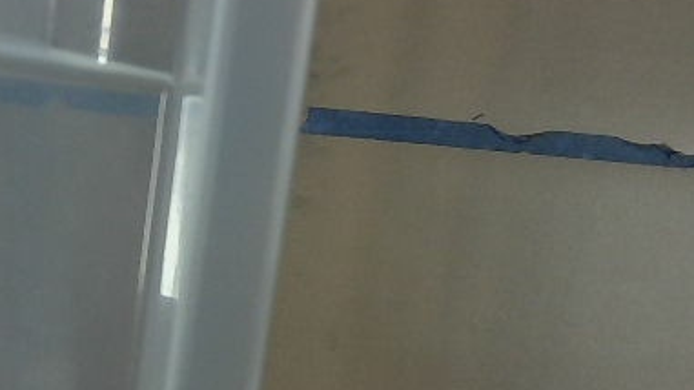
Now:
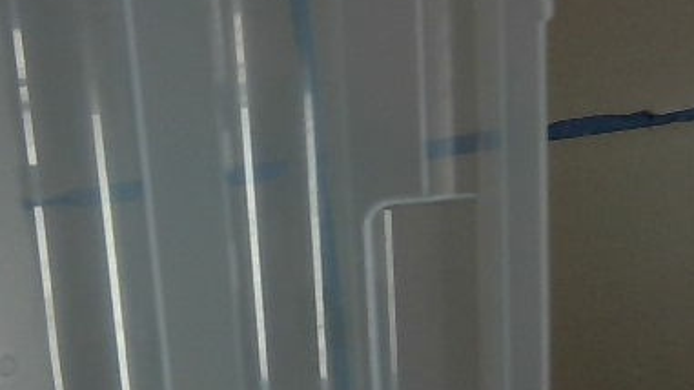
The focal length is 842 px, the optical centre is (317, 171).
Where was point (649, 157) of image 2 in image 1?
[653, 207]
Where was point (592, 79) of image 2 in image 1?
[610, 87]
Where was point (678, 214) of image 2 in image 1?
[670, 288]
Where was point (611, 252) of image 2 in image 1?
[576, 320]
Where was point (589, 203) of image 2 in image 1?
[565, 249]
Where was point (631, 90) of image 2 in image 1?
[653, 113]
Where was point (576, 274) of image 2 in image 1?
[526, 339]
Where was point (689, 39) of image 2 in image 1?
out of view
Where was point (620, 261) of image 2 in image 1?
[584, 334]
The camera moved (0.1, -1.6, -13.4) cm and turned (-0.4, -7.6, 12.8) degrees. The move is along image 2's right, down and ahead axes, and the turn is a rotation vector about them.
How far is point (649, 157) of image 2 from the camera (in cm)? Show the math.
Match in image 1: (653, 207)
Lens distortion: small
Without the rotation = (653, 207) rotated by (0.4, 7.6, -12.8) degrees = (789, 110)
Disparity in x = 789 - 649 = 140 px
Pixels from centre = 789 - 317 = 472 px
Depth = (focal length * move right - pixels from centre * move ahead) / disparity = (842 * 0.1 - 472 * (-13.4)) / 140 = (84.2 - (-6324.8)) / 140 = 6409 / 140 = 45.8 cm
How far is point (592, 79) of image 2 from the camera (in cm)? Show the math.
Match in image 1: (610, 87)
Lens distortion: small
Without the rotation = (610, 87) rotated by (0.4, 7.6, -12.8) degrees = (713, -3)
Disparity in x = 713 - 592 = 121 px
Pixels from centre = 713 - 317 = 396 px
Depth = (focal length * move right - pixels from centre * move ahead) / disparity = (842 * 0.1 - 396 * (-13.4)) / 121 = (84.2 - (-5306.4)) / 121 = 5390.6 / 121 = 44.6 cm
